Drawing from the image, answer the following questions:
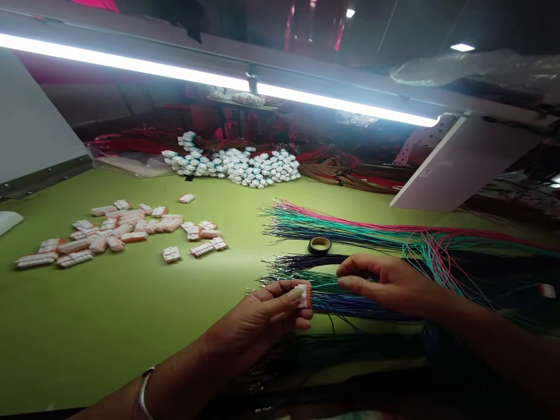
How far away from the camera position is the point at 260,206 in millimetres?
471

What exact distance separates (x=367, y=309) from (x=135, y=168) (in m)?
0.710

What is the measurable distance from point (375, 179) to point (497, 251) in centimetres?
47.6

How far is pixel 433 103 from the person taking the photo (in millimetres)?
234

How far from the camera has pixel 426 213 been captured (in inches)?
20.99

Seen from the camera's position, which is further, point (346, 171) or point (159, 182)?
point (346, 171)

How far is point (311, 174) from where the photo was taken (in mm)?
654

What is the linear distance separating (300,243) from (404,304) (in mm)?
238

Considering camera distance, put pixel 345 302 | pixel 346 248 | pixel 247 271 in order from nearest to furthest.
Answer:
pixel 345 302
pixel 247 271
pixel 346 248

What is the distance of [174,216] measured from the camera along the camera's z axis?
1.369ft

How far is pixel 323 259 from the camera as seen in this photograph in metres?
0.346

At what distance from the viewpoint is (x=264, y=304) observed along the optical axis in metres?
0.215

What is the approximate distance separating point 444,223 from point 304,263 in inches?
20.47

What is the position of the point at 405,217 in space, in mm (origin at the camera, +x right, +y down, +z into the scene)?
(394, 32, 510)

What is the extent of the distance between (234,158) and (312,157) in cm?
30.4

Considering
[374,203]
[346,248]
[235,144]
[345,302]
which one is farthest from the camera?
[235,144]

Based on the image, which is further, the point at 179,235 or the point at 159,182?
the point at 159,182

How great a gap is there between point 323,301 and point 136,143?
857mm

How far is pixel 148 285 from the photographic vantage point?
298 millimetres

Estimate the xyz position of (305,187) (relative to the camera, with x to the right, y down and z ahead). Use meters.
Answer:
(0.089, -0.099, 0.595)

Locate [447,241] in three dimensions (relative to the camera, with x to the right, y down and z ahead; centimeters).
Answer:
(43.2, 10.9, 39.4)

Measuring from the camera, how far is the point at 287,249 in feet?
1.200

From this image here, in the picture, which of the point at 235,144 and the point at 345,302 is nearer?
the point at 345,302
